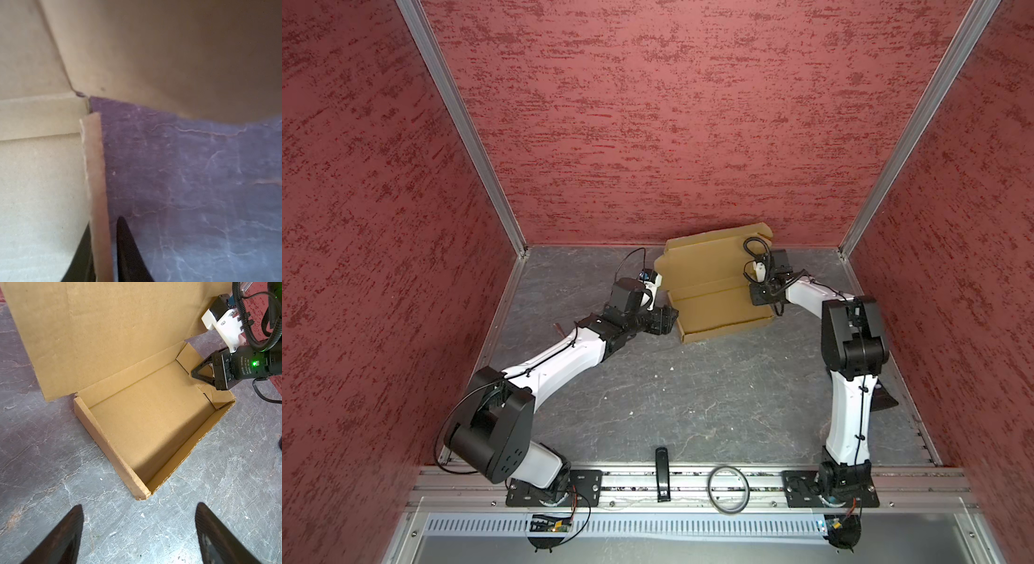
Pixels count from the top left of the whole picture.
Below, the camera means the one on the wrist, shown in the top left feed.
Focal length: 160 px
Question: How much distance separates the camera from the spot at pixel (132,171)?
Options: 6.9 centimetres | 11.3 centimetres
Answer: 11.3 centimetres

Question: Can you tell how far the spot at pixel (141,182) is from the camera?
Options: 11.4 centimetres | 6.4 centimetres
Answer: 11.4 centimetres

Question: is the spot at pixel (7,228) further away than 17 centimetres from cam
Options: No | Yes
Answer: No

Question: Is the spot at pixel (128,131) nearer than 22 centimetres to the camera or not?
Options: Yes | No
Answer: Yes

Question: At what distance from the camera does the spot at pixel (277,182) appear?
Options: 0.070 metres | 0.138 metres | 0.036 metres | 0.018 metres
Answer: 0.138 metres

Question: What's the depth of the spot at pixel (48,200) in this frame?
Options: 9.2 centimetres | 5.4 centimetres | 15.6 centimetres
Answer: 9.2 centimetres

